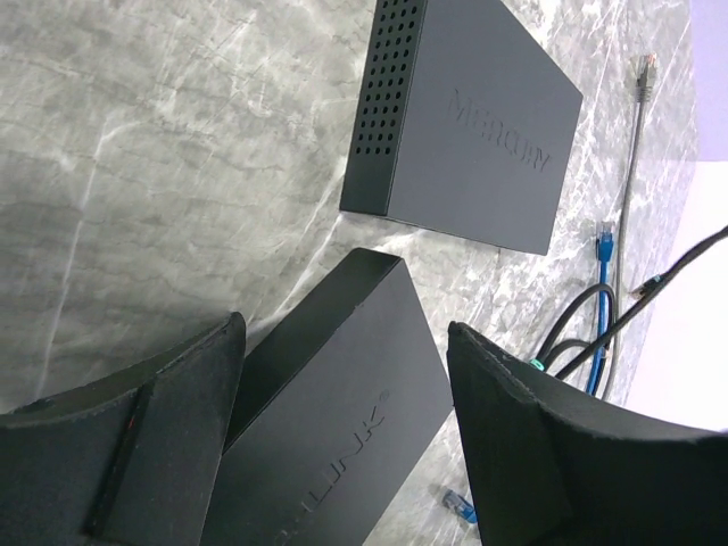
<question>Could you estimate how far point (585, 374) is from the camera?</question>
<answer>~496 mm.</answer>
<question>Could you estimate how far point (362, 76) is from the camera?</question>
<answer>~171 mm.</answer>
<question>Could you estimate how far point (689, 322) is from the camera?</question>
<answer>~718 mm.</answer>
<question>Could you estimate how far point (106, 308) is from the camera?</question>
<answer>~122 mm.</answer>
